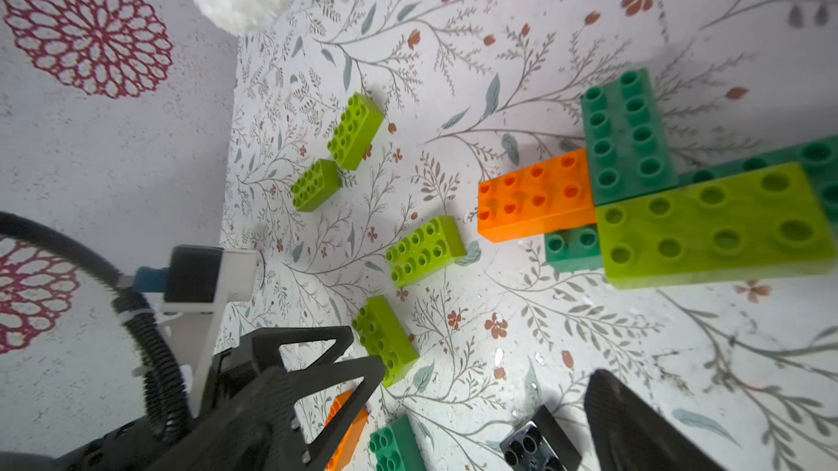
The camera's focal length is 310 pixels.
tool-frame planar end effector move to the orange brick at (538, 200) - 5.1 centimeters to the right; 2.2 centimeters up
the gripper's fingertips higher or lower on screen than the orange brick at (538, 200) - lower
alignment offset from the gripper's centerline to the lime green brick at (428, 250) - 0.9 centimeters to the left; 3.9 centimeters down
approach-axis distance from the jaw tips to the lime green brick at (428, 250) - 13.4 centimeters
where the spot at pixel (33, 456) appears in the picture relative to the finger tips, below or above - below
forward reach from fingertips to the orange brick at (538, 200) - 8.4 centimeters
